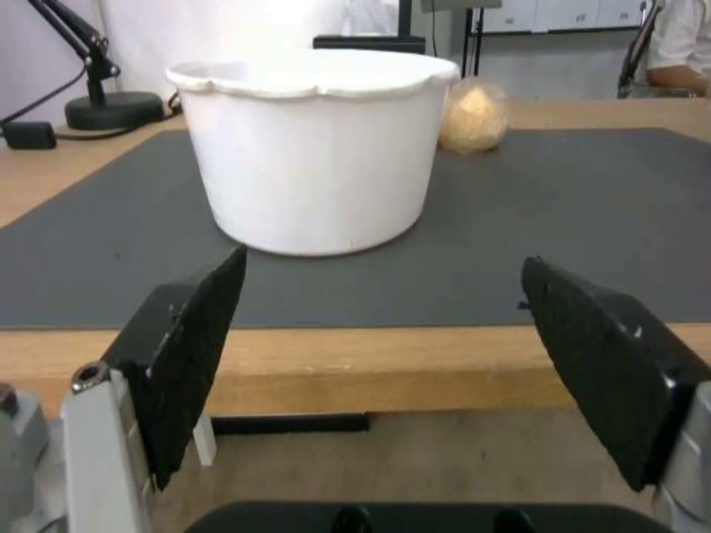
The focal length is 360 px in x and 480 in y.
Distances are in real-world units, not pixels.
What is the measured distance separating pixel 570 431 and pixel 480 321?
3.735ft

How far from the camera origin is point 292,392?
0.198 m

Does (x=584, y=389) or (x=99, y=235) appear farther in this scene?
(x=99, y=235)

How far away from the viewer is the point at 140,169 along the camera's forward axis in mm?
420

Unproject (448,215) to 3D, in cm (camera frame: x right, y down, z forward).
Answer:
(8.8, -3.7, 33.7)

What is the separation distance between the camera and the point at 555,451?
42.16 inches

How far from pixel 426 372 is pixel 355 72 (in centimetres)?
28.0

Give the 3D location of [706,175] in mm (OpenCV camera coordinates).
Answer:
(414, -81, 419)

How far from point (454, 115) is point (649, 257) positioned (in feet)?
0.809

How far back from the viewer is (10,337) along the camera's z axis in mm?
211

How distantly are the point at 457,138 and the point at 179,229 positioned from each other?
333 mm

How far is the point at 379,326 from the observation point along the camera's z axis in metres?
0.224

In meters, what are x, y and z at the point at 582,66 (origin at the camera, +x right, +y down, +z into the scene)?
(1.801, -1.195, 2.821)

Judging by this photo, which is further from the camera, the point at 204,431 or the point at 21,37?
the point at 204,431

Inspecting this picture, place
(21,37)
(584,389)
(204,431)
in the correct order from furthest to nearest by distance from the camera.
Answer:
(204,431)
(21,37)
(584,389)

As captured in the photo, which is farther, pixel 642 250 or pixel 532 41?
pixel 532 41

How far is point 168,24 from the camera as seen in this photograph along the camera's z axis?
72.7 cm

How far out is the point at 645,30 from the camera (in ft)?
6.019

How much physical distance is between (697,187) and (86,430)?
1.785ft

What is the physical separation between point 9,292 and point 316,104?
22.9cm

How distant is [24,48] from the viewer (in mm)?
689

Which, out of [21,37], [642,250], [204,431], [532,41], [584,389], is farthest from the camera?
[532,41]

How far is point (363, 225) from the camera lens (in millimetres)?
272
